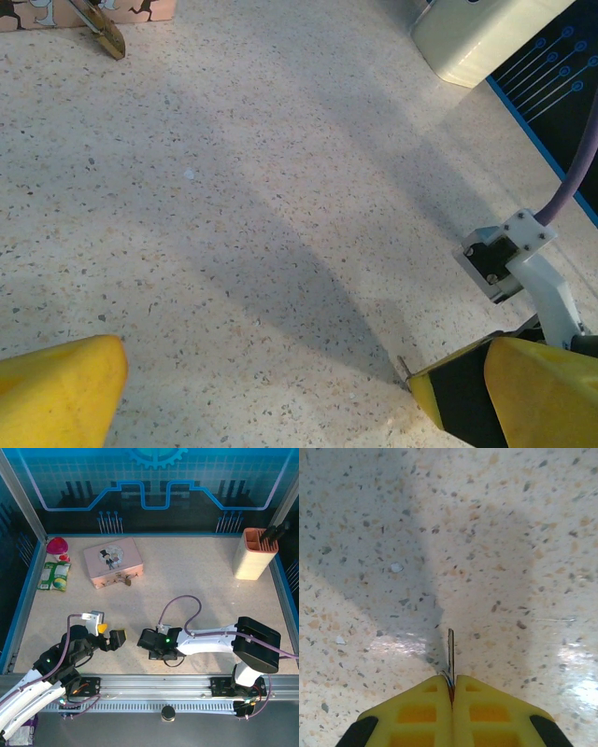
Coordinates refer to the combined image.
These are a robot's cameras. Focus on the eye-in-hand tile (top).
Comparing how far the point at (588, 255) and the point at (281, 350) are from the camera, the farther is the point at (588, 255).
In this image, the depth of the point at (78, 191) is roughly 22.3 centimeters.
From the padlock at pixel (104, 33) to the point at (83, 222) it is 15.0 centimeters.
From where the picture was taken, the padlock at pixel (104, 33) is about 26.7 centimeters away.
